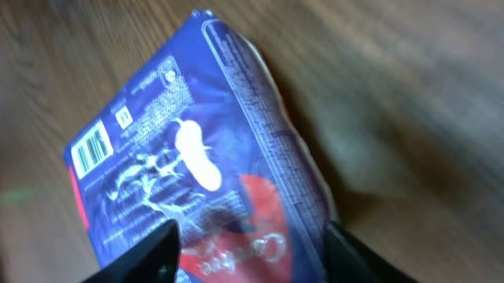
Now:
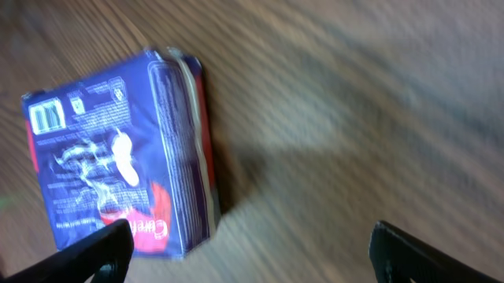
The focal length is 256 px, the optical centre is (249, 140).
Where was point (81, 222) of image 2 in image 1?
hidden
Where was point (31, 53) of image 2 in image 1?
[73, 48]
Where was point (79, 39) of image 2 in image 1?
[125, 40]
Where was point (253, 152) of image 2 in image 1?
hidden
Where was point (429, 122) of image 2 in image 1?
out of view
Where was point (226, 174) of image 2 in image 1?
hidden
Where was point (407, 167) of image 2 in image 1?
out of view
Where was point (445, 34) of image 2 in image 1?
out of view
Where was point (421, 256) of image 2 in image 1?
on the gripper
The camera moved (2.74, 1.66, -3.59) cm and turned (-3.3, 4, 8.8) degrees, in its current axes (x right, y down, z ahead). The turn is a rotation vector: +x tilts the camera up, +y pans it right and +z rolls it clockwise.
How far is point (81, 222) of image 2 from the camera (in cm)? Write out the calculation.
Same point in image 1: hidden, so can't triangulate
Depth: about 17.0 cm
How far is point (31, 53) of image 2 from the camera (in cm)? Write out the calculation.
Same point in image 1: (73, 48)
Lens distortion: small
Corrected for the turn = (73, 48) rotated by (3.3, -4, -8.8) degrees = (27, 57)
Shift in x = 27 - 31 = -4 px, too small to triangulate
Depth: about 24.9 cm
